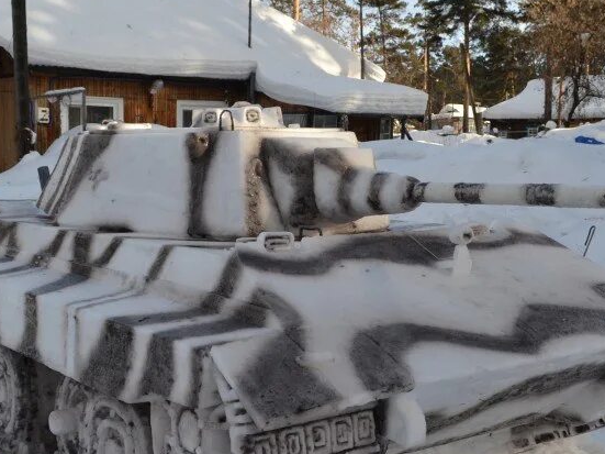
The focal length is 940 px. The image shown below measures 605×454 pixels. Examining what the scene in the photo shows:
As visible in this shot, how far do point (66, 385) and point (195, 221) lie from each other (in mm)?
972

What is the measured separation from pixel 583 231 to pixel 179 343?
627 cm

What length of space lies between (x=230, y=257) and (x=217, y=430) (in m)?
0.68

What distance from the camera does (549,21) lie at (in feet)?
106

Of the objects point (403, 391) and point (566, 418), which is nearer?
point (403, 391)

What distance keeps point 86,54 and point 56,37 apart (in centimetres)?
70

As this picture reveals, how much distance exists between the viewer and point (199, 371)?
3169 millimetres

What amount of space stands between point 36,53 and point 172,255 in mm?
13385

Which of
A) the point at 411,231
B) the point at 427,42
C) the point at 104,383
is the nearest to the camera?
the point at 104,383

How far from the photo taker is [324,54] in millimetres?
21886

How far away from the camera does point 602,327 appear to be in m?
3.98

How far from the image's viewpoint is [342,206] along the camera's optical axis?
4347 millimetres

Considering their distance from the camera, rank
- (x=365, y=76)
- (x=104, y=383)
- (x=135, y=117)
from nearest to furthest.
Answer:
(x=104, y=383)
(x=135, y=117)
(x=365, y=76)

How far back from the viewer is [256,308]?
343 centimetres

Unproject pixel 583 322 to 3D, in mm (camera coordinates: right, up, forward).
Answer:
(1205, -410, 3981)

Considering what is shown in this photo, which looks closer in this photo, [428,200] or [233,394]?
[233,394]

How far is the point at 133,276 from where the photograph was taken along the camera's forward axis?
4088mm

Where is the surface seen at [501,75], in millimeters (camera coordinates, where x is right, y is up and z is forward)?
(9421, 7179, 44099)

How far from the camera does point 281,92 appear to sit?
1798cm

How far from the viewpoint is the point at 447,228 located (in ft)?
14.9

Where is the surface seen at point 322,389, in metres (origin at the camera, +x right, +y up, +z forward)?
(0.07, -0.53, 3.07)

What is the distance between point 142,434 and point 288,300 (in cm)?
88

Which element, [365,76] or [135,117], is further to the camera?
[365,76]
